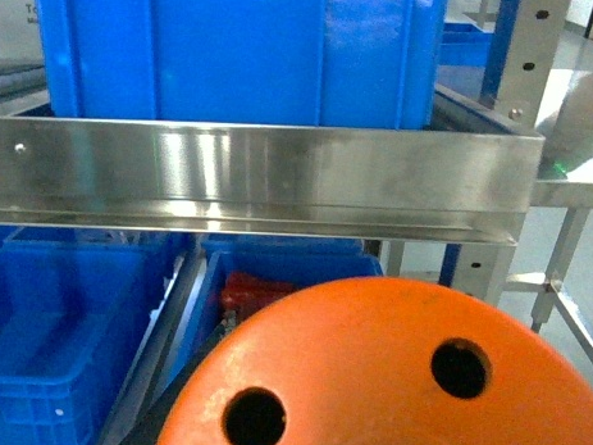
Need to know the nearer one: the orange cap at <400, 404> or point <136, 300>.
Closer: the orange cap at <400, 404>
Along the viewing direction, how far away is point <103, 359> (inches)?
Maybe 32 in.
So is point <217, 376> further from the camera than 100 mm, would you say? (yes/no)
no
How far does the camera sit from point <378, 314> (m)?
0.08 m, roughly.
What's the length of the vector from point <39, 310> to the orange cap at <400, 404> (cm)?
The distance is about 122 cm.
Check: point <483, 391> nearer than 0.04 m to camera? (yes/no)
no
